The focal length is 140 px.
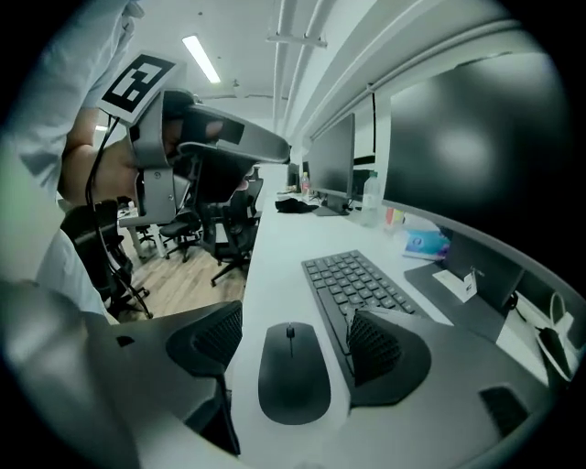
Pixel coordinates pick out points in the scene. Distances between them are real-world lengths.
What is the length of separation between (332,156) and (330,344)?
66.9 cm

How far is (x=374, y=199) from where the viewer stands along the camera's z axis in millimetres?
458

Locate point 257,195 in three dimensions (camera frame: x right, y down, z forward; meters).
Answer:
(-0.438, -0.509, 1.683)

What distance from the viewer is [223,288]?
3.936 feet

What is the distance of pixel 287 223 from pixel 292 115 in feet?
8.306

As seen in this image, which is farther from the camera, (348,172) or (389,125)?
(389,125)

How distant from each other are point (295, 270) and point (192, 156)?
9.49 inches

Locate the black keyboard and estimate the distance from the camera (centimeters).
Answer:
(352,279), 20.8 centimeters

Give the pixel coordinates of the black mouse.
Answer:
(293, 371)

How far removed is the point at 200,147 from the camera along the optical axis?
9.4 centimetres

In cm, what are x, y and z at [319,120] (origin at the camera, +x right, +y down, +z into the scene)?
(35.9, -155.0, 152.3)

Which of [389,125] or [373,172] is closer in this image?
[373,172]

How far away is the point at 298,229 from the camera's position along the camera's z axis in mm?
493

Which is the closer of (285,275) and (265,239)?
(285,275)

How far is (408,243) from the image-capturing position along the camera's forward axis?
280mm

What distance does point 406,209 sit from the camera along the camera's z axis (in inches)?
10.38

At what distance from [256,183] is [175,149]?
163.6cm

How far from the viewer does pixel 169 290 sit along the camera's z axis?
3.567 feet

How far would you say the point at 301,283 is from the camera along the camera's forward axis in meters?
0.231
